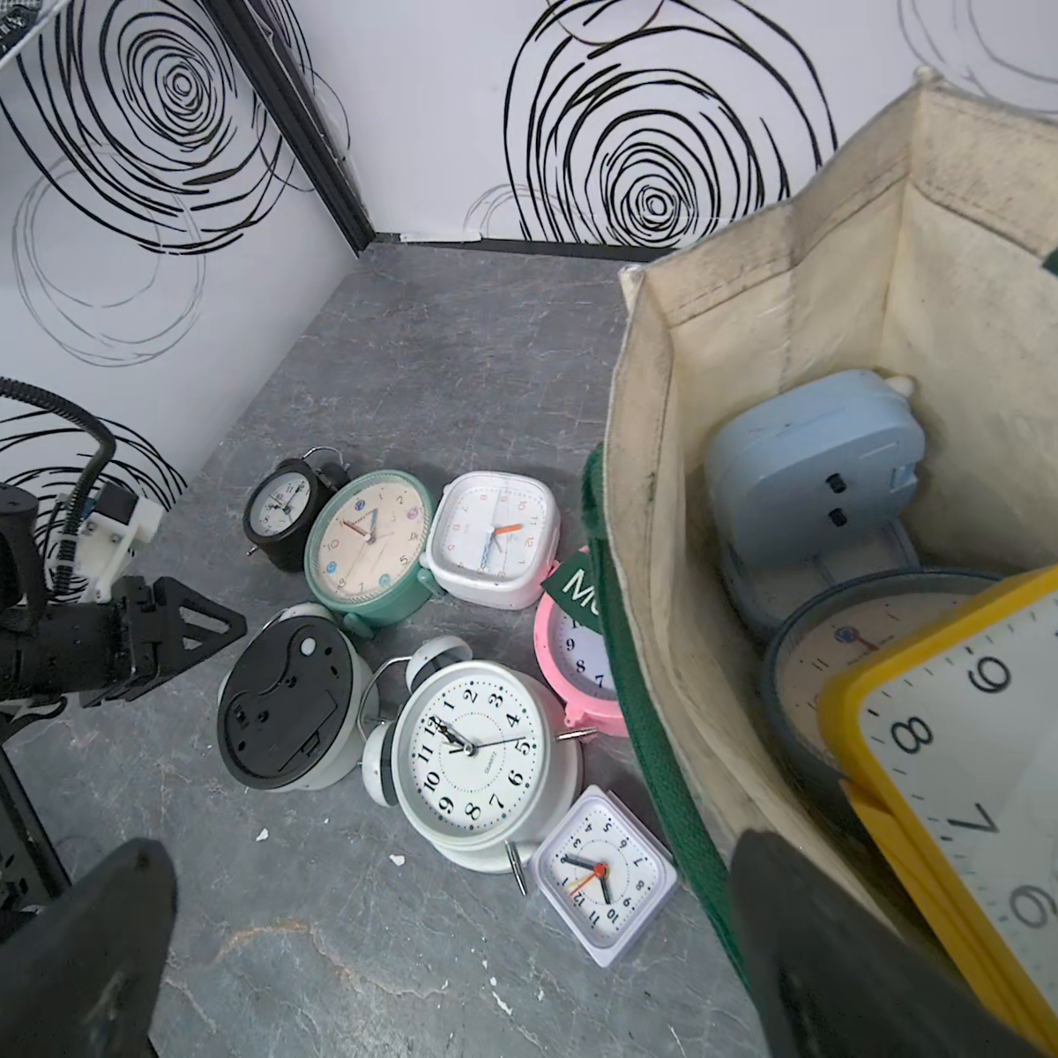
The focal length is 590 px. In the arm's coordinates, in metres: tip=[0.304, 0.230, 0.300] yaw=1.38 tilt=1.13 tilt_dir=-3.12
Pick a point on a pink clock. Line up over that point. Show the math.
Pink clock: pixel (570, 648)
Where the gripper would land: (677, 944)
Gap right in the image ≈ -0.033 m
Gap up in the image ≈ 0.148 m
Image right, in the arm's axes = (cos(yaw), sin(yaw)) = (cos(1.38), sin(1.38)) = (0.190, 0.982)
Image up, in the arm's axes = (-sin(yaw), cos(yaw)) = (-0.982, 0.190)
Move = gap right × image right + gap up × image up = -0.033 × (0.190, 0.982) + 0.148 × (-0.982, 0.190) = (-0.152, -0.004) m
Goal = tip + move = (0.304, 0.230) + (-0.152, -0.004) = (0.152, 0.226) m
Distance to move = √((-0.152)² + (-0.004)²) = 0.152 m
Lined up already (within 0.02 m)? 0.152 ≥ 0.02, so no
